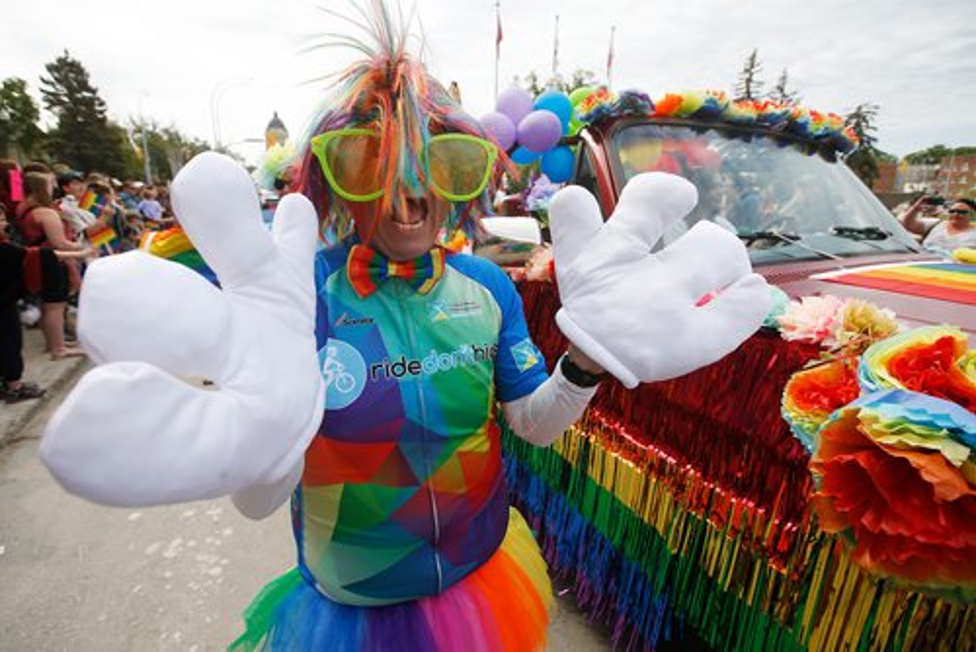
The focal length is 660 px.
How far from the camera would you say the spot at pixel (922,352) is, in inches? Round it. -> The camera is 32 inches from the spot at pixel (922,352).
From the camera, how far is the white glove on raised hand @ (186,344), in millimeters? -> The camera is 604 millimeters from the white glove on raised hand @ (186,344).
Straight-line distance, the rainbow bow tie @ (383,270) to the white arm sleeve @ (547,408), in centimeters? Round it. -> ~30 centimeters
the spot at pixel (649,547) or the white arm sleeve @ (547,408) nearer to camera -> Closer: the white arm sleeve @ (547,408)
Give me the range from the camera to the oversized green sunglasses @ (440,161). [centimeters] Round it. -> 88 centimeters.
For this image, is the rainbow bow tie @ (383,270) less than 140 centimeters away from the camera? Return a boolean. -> true
